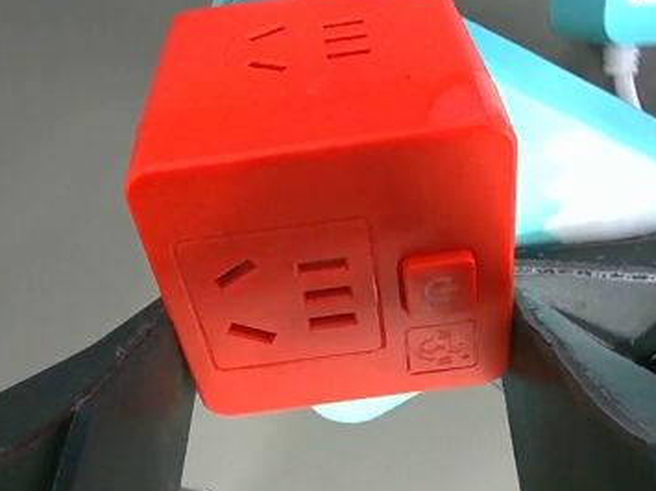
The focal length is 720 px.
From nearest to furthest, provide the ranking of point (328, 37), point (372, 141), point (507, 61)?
point (372, 141)
point (328, 37)
point (507, 61)

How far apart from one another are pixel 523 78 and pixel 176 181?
10.5 centimetres

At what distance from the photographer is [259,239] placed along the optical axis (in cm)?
10.9

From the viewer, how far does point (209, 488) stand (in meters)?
0.282

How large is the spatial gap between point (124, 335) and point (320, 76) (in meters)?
0.052

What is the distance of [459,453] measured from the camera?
316 mm

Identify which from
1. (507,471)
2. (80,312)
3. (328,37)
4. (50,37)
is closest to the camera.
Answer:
(328,37)

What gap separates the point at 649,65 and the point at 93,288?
22.5 centimetres

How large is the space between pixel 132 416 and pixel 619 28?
0.671ft

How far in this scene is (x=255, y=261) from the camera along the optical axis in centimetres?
11.2

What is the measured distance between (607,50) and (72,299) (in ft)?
0.677

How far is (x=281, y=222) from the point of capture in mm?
108

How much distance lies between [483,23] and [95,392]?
0.204 metres

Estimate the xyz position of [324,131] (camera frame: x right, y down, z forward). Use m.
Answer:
(0.000, -0.016, 0.102)

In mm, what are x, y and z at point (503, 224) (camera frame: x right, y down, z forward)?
(27, -3, 110)

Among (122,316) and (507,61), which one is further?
(122,316)

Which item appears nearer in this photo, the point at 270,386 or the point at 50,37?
the point at 270,386

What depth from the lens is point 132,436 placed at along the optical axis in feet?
0.341

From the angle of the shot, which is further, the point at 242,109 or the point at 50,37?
the point at 50,37

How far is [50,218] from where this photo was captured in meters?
0.228

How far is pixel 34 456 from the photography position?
7.4 cm

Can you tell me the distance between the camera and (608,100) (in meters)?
0.190

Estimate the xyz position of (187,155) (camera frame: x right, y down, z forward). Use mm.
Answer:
(-20, -13, 102)
